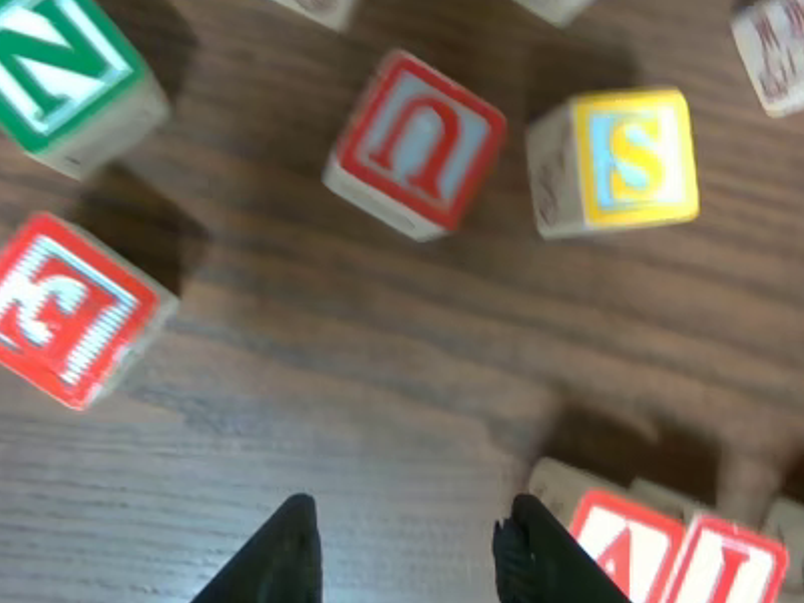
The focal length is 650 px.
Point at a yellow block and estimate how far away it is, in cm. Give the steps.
Location: (638, 189)
Endpoints: (628, 92), (643, 226)
Span in the image = √((643 - 628)² + (226 - 92)²) = 135 px
Real span ≈ 3.1 cm
Distance from the camera = focal length · real span / span in the image = 650 · 3.1 / 135 = 14.9 cm
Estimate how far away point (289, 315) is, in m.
0.168
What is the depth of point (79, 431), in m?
0.158
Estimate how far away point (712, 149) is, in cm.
19.0
